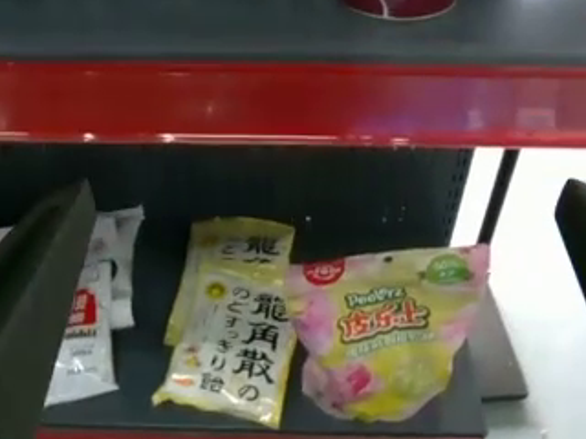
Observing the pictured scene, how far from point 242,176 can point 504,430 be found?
2.310 feet

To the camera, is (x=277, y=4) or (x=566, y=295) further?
(x=566, y=295)

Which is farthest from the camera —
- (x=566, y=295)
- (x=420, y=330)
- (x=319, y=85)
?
(x=566, y=295)

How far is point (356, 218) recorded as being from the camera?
2.614 ft

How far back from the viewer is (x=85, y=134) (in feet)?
0.975

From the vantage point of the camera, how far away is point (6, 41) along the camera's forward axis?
301 mm

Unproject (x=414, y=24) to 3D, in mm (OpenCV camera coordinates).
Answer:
(62, -100, 311)

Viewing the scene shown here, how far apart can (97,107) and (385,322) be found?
0.334m

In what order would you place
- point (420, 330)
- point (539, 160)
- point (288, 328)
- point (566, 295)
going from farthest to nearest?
point (539, 160)
point (566, 295)
point (288, 328)
point (420, 330)

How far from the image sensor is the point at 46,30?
0.310 meters

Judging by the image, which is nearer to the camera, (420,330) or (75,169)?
(420,330)

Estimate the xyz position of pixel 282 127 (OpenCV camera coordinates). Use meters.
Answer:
(-0.005, -0.045, 0.296)

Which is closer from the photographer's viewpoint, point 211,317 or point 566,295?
point 211,317

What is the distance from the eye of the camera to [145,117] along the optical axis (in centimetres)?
29.4

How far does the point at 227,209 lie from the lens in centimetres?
78.9

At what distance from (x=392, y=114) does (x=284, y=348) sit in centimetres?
39.7

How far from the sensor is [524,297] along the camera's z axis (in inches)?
50.84

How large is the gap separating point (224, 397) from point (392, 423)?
6.67 inches

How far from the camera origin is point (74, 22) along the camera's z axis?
0.315m

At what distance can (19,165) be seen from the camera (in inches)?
29.16

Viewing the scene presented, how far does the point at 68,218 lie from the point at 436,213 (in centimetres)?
71.6

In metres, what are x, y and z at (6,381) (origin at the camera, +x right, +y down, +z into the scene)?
(-0.040, 0.022, 0.082)

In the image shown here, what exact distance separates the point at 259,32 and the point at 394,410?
0.417m
